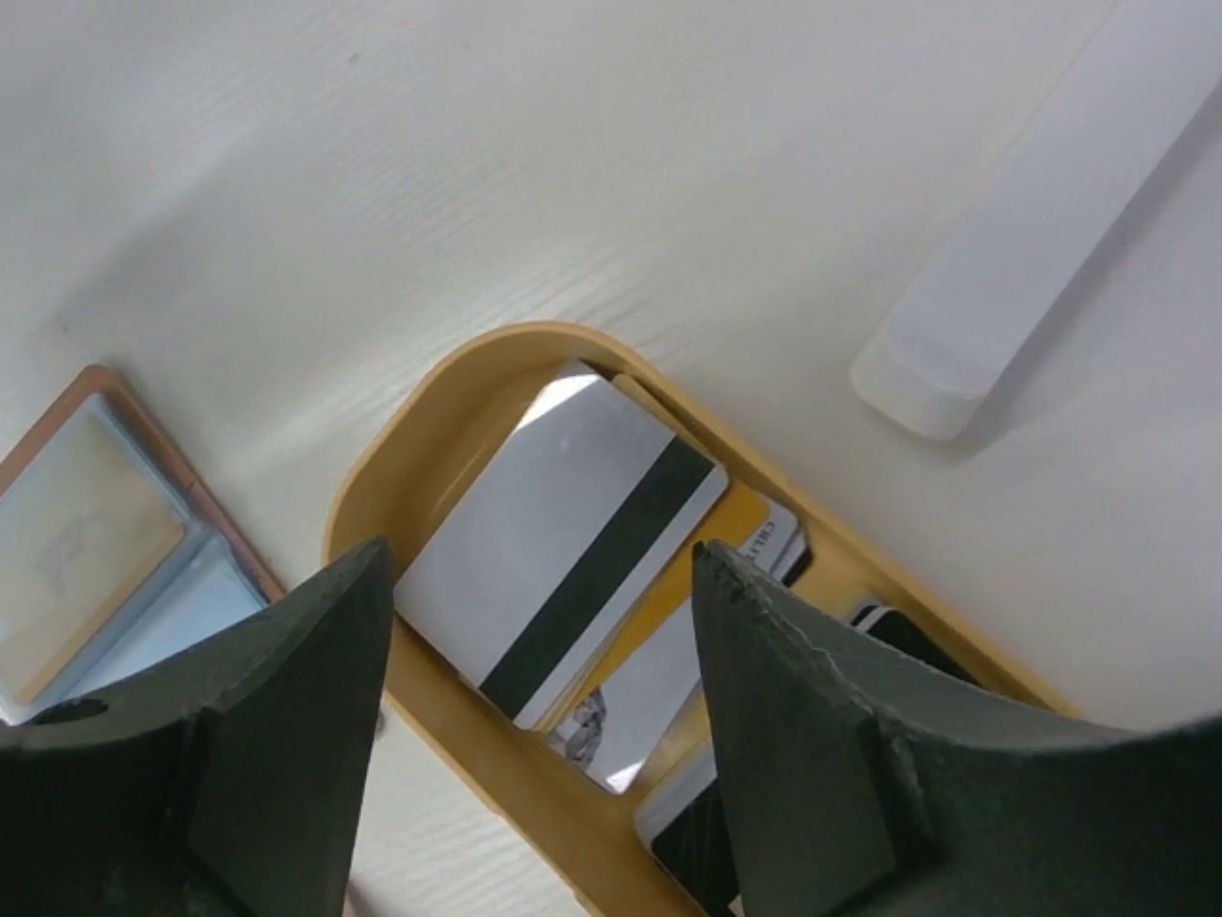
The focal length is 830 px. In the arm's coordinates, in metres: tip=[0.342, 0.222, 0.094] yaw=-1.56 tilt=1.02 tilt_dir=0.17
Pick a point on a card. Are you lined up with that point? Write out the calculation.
Card: at (583, 507)
Going straight down, the gripper lands at: (605, 554)
Gap right in the image ≈ -0.006 m
Gap up in the image ≈ 0.012 m
Image right, in the arm's axes = (cos(yaw), sin(yaw)) = (cos(-1.56), sin(-1.56)) = (0.011, -1.000)
Image up, in the arm's axes = (-sin(yaw), cos(yaw)) = (1.000, 0.011)
Move = gap right × image right + gap up × image up = -0.006 × (0.011, -1.000) + 0.012 × (1.000, 0.011) = (0.012, 0.006) m
New position = tip + move = (0.342, 0.222) + (0.012, 0.006) = (0.354, 0.228) m
Length of the move = √(0.012² + 0.006²) = 0.013 m
Lined up (within 0.02 m)? 0.013 < 0.02, so yes
